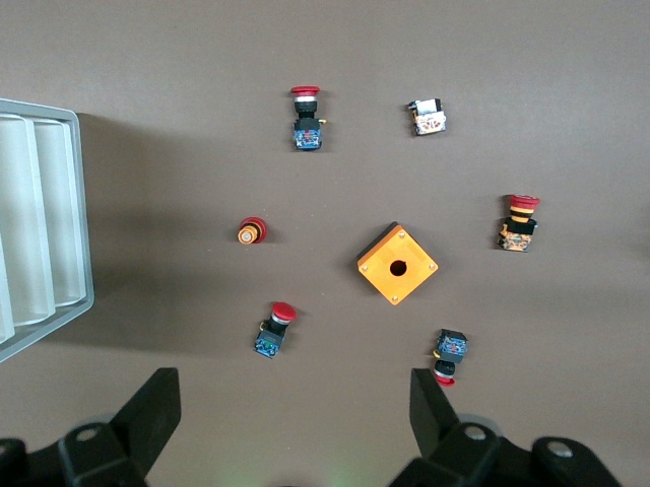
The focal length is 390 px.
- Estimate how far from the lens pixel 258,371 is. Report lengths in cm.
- 62.0 cm
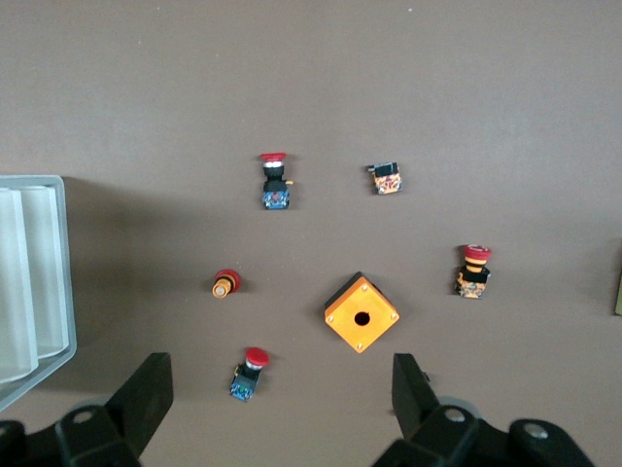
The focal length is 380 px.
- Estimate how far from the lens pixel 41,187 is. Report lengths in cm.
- 52.1 cm
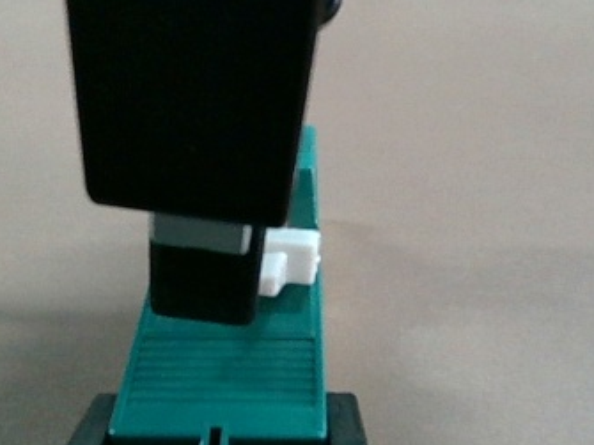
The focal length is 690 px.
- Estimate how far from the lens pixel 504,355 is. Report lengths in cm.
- 19.2 cm
